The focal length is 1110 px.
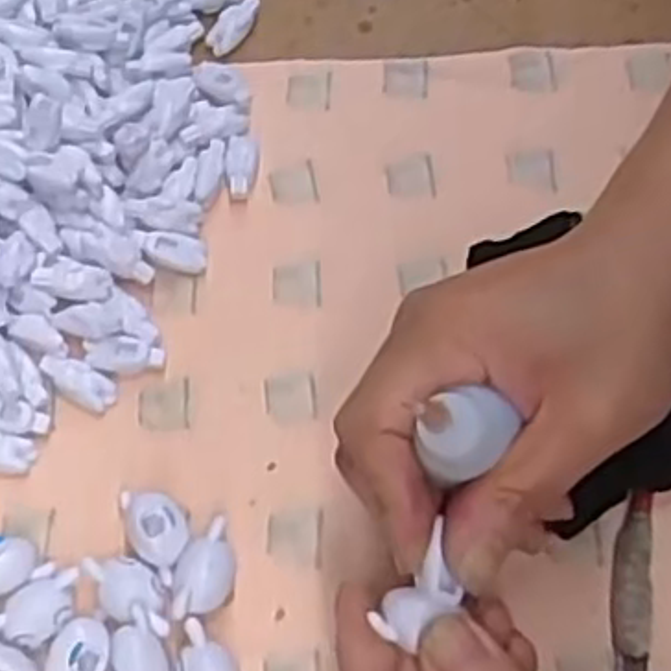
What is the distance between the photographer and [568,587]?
1.197ft

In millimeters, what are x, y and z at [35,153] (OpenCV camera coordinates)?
(-109, -66, 392)

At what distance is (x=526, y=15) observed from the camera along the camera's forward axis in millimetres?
449

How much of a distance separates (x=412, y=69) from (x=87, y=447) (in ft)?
0.633

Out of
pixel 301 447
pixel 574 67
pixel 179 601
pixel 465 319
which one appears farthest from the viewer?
pixel 574 67

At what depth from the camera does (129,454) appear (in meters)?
0.381

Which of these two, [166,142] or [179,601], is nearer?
[179,601]

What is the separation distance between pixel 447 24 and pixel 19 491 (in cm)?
24.6

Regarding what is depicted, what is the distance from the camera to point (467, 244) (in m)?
0.405

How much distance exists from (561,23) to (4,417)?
0.266m

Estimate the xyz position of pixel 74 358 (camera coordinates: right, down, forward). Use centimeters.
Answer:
(-9.2, 0.8, 38.8)

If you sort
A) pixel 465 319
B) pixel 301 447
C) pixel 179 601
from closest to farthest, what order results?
pixel 465 319
pixel 179 601
pixel 301 447

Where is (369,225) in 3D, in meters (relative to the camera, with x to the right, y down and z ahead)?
(0.012, -0.041, 0.413)

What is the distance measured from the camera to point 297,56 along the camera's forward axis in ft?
1.450

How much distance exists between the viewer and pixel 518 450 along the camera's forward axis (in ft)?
0.977

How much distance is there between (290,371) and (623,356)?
13.0 cm

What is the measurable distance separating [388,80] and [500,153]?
0.054m

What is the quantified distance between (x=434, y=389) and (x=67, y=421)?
0.150m

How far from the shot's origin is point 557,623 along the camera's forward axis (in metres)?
0.361

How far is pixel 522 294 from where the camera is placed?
29.8 cm

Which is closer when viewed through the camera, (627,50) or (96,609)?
(96,609)

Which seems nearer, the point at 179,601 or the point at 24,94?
the point at 179,601

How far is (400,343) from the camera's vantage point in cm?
29.7
